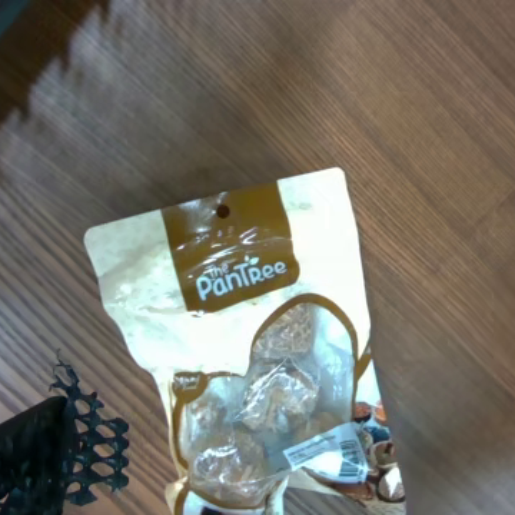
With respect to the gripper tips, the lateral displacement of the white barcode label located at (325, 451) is 9 mm right.
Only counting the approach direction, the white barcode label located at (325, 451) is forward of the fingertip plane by 124 mm.
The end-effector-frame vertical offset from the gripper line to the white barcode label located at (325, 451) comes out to 149 mm down.
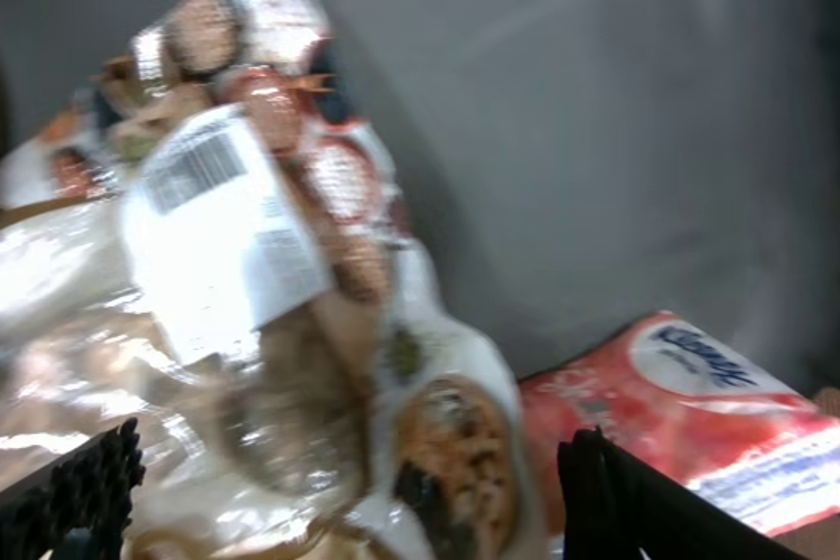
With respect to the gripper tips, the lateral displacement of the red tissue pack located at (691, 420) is 80 mm right.
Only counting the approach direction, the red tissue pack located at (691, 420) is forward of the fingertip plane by 19 mm.
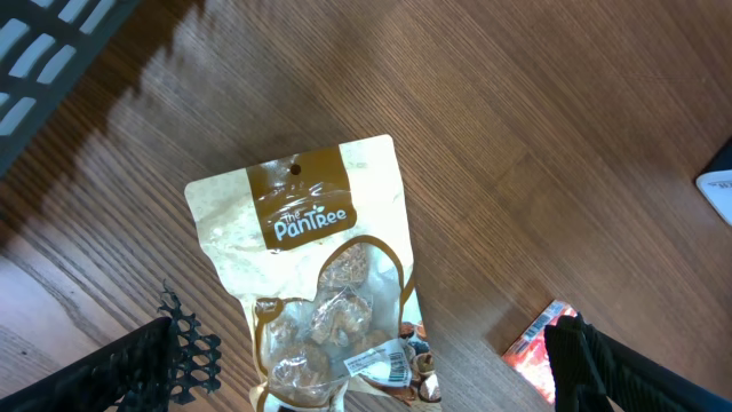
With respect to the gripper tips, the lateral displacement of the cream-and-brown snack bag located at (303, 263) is 45 mm left.
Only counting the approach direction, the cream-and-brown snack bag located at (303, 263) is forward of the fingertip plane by 152 mm.
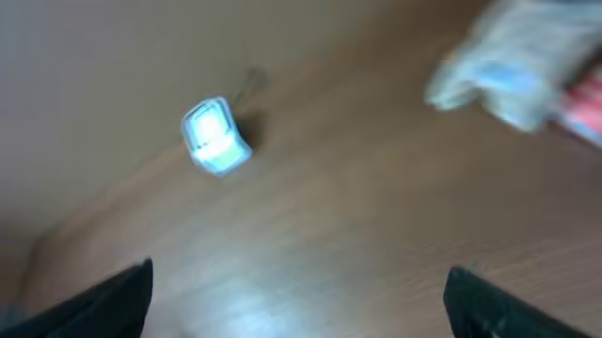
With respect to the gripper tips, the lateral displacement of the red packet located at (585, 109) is 311 mm right.
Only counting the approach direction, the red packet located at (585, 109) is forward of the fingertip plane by 256 mm.
